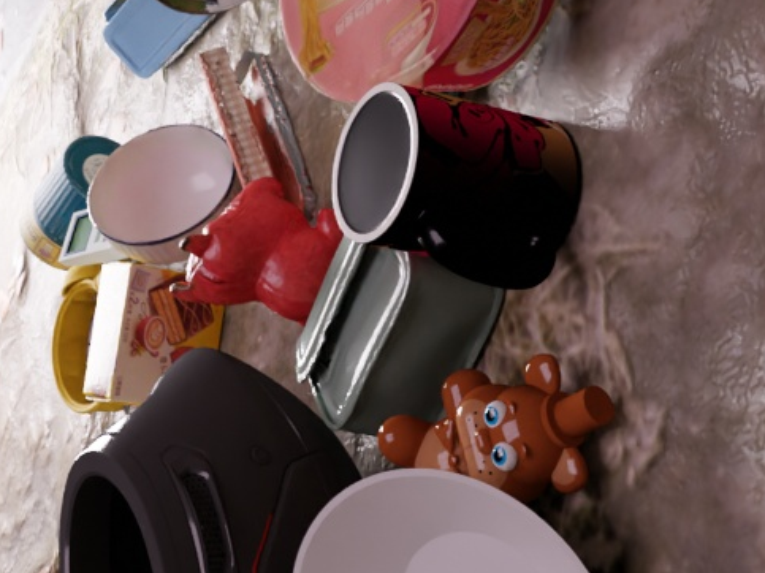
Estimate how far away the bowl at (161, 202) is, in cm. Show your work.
Endpoints: (210, 129), (118, 246)
True size ~ 11.3 cm
Size in the image = sqrt((210 - 118)**2 + (246 - 129)**2) = 149 px
Focal length ~ 1450 px
Distance = focal length * true size / size in the image = 1450 * 11.3 / 149 = 110.0 cm
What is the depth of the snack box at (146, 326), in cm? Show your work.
Endpoints: (152, 266), (131, 406)
True size ~ 10.7 cm
Size in the image = sqrt((152 - 131)**2 + (406 - 266)**2) = 142 px
Distance = focal length * true size / size in the image = 1450 * 10.7 / 142 = 109.3 cm
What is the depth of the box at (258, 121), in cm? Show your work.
Endpoints: (250, 51), (304, 217)
True size ~ 12.5 cm
Size in the image = sqrt((304 - 250)**2 + (217 - 51)**2) = 175 px
Distance = focal length * true size / size in the image = 1450 * 12.5 / 175 = 103.6 cm
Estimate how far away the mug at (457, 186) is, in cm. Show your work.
Endpoints: (335, 154), (576, 218)
True size ~ 12.5 cm
Size in the image = sqrt((576 - 335)**2 + (218 - 154)**2) = 249 px
Distance = focal length * true size / size in the image = 1450 * 12.5 / 249 = 72.8 cm
